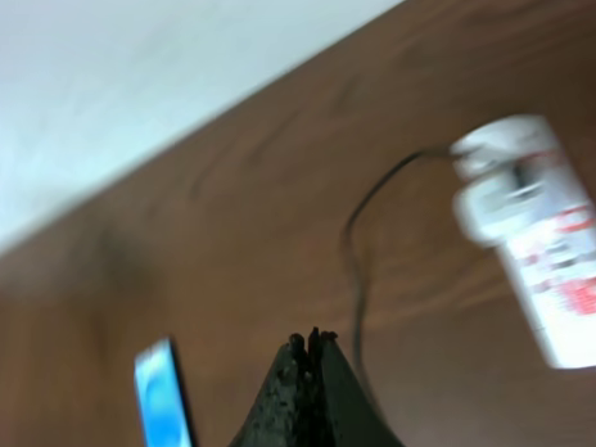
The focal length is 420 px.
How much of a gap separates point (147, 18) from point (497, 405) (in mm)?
501

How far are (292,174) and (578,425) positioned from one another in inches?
14.18

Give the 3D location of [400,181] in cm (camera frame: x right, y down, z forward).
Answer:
(10.5, -4.3, 43.1)

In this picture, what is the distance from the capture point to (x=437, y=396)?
36.1cm

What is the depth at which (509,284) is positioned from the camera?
0.354m

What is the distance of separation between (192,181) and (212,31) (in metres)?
0.210

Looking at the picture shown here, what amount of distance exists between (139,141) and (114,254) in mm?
181

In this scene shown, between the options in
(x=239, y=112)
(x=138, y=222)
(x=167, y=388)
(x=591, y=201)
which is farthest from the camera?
(x=138, y=222)

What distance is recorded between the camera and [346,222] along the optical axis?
0.452 meters

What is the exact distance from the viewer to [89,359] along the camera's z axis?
24.39 inches

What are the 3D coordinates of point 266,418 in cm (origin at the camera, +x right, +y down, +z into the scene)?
(-0.5, 3.0, 6.4)

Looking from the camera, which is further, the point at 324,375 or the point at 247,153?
the point at 247,153

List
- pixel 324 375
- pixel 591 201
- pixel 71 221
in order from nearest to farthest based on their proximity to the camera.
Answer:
pixel 324 375 < pixel 591 201 < pixel 71 221

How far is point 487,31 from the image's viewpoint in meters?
0.423

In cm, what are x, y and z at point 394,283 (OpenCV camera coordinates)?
(9.4, 5.8, 40.6)

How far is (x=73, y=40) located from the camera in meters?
0.452

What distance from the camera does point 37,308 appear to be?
72.7 cm

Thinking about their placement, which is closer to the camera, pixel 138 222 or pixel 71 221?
pixel 138 222

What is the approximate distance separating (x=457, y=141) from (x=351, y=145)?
11.6 centimetres

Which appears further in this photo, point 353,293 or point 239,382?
point 239,382

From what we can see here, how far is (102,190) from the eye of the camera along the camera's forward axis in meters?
0.714

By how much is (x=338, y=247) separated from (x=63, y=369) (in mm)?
498

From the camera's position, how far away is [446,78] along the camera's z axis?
17.06 inches
